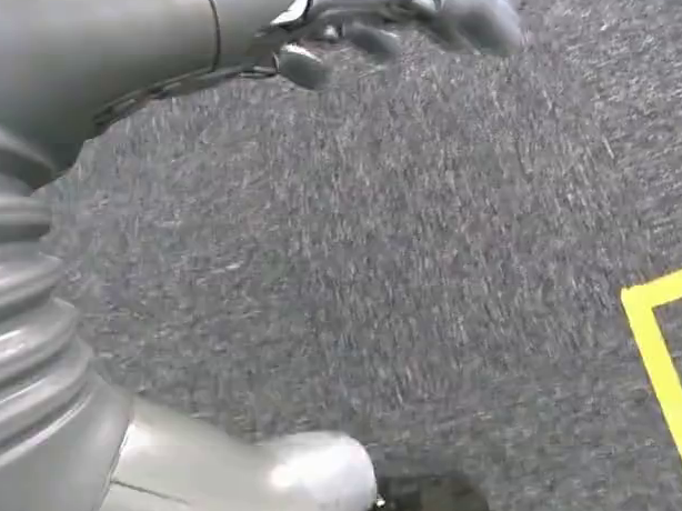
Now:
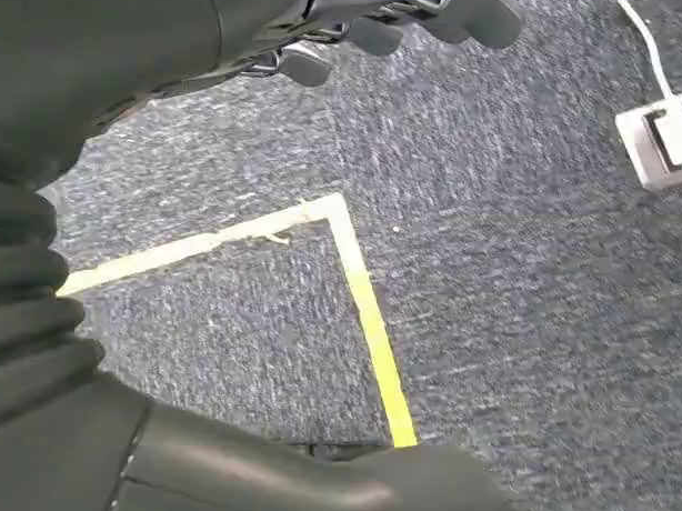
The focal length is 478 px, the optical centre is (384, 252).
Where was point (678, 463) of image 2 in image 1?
out of view
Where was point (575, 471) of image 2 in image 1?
out of view
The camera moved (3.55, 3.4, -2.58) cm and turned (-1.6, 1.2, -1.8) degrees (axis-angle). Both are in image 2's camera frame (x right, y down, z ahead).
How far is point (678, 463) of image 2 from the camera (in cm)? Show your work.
In image 1: out of view, so can't triangulate
Depth ~ 45.8 cm
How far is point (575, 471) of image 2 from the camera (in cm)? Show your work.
In image 1: out of view, so can't triangulate
Depth ~ 47.3 cm
